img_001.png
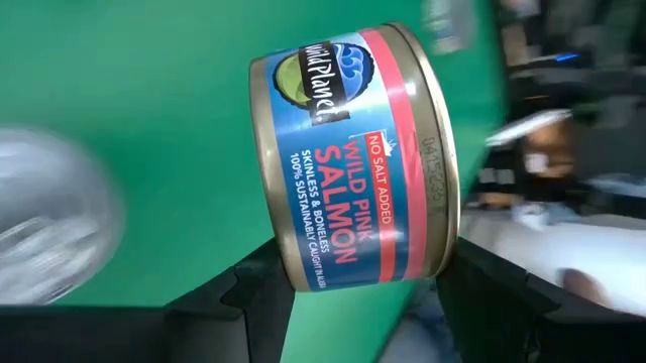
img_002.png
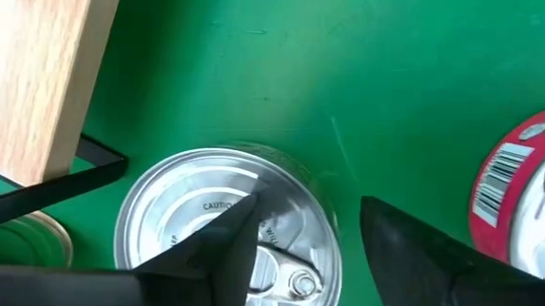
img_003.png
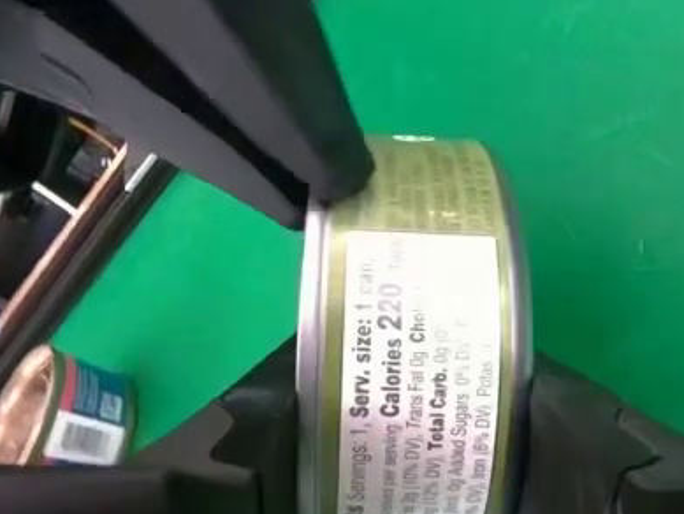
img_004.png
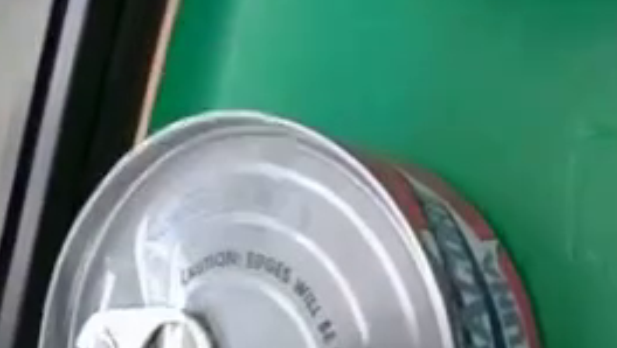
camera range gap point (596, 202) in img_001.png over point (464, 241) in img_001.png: 64.2 centimetres
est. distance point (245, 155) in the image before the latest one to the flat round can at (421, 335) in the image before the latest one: 3.8 centimetres
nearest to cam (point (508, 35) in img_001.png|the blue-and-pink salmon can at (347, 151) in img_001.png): the blue-and-pink salmon can at (347, 151) in img_001.png
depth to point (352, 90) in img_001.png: 7.7 centimetres
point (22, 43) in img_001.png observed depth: 16.8 centimetres
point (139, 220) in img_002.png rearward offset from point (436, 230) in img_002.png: 3.8 centimetres
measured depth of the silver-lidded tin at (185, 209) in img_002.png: 10.9 centimetres
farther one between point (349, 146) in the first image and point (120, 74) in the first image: point (120, 74) in the first image
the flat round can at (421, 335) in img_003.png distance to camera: 8.0 centimetres
